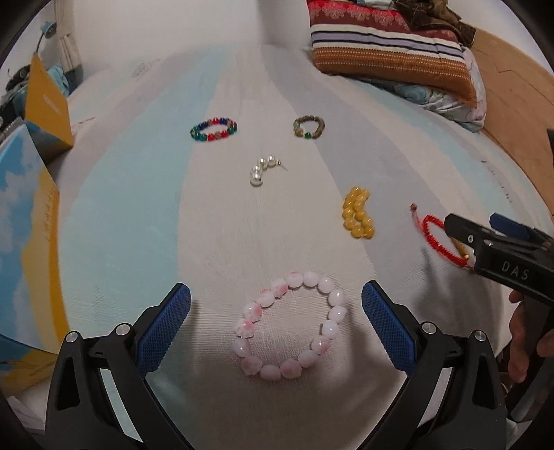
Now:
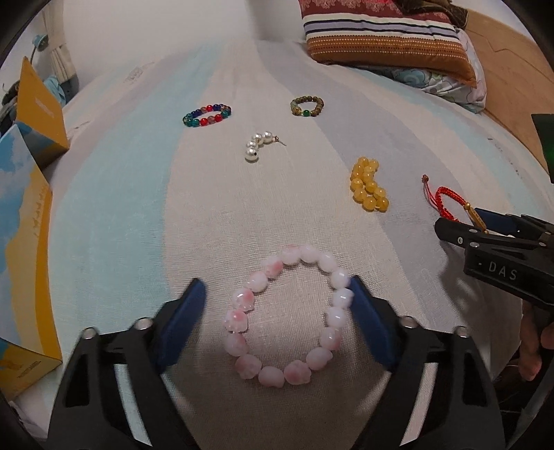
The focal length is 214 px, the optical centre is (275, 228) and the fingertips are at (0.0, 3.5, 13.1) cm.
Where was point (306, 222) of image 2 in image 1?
[303, 246]
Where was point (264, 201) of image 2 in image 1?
[267, 226]
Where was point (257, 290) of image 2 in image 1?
[265, 306]
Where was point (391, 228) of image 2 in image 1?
[374, 254]
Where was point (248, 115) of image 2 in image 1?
[253, 133]
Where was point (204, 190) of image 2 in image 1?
[214, 211]
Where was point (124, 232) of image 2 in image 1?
[139, 244]
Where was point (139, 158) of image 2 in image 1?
[149, 170]
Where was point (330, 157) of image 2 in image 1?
[326, 184]
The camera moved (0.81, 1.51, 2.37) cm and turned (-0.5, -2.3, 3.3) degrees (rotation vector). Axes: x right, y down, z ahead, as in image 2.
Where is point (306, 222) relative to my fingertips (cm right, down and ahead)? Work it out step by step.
Same point in image 1: (303, 246)
Lens distortion: small
Corrected for the turn = (303, 246) rotated by (0.5, 2.3, -3.3) degrees = (313, 242)
Disparity in y = 242 − 222 = 20 px
Pixels from centre = 242 − 228 = 14 px
Depth = (focal length × move down − pixels from centre × move ahead) / disparity = (214 × 1.51 − 14 × 2.37) / 20 = (323.14 − 33.18) / 20 = 289.96 / 20 = 14.5 cm
Right of the camera = (x − centre x) × depth / focal length = (306 − 275) × 14.5 / 214 = 2.1 cm
Down from the camera = (y − centre y) × depth / focal length = (222 − 228) × 14.5 / 214 = -0.4 cm
From the fingertips = (right, down, depth) − fingertips = (2.1, -0.4, 14.5) − (0.0, 3.5, 13.1) = (2.1, -3.9, 1.4) cm
Between the fingers? no
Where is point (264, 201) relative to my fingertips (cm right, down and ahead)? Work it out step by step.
Same point in image 1: (267, 226)
Lens distortion: small
Corrected for the turn = (267, 226) rotated by (0.5, 2.3, -3.3) degrees = (275, 224)
Disparity in y = 224 − 201 = 23 px
Pixels from centre = 224 − 228 = -4 px
Depth = (focal length × move down − pixels from centre × move ahead) / disparity = (214 × 1.51 − (-4) × 2.37) / 23 = (323.14 − (-9.48)) / 23 = 332.62 / 23 = 14.5 cm
Right of the camera = (x − centre x) × depth / focal length = (264 − 275) × 14.5 / 214 = -0.7 cm
Down from the camera = (y − centre y) × depth / focal length = (201 − 228) × 14.5 / 214 = -1.8 cm
From the fingertips = (right, down, depth) − fingertips = (-0.7, -1.8, 14.5) − (0.0, 3.5, 13.1) = (-0.7, -5.3, 1.4) cm
Between the fingers? no
